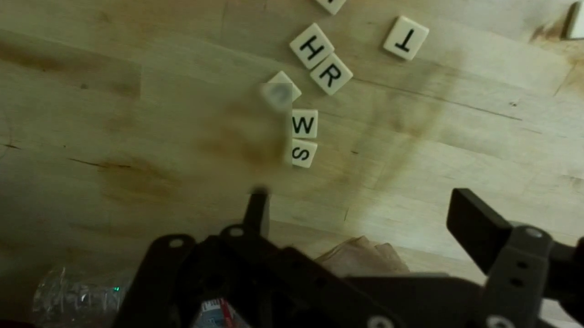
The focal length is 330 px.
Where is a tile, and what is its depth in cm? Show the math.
Location: (311, 46)
Opposite edges: (301, 33), (322, 60)
Apparent span = sqrt((322 - 301)^2 + (60 - 33)^2) = 34 px
True span ≈ 1.8 cm
Distance from the camera = focal length * true span / apparent span = 330 * 1.8 / 34 = 17.5 cm
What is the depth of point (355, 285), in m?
0.089
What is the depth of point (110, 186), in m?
0.240
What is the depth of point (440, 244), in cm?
26.7
